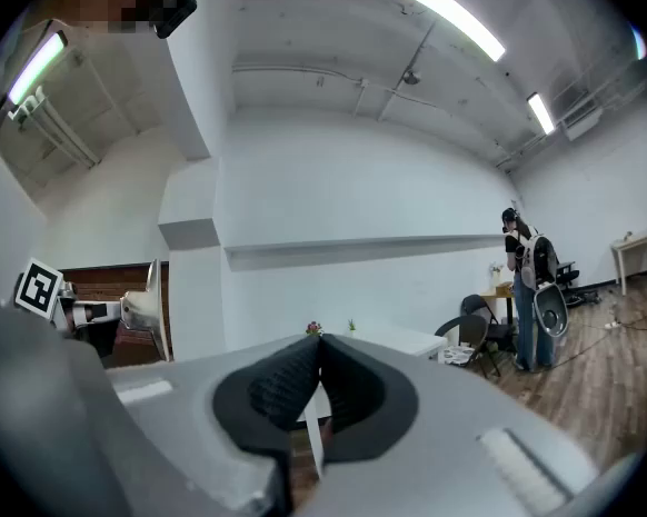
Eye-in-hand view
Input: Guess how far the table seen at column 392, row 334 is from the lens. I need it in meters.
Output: Around 1.076 m.
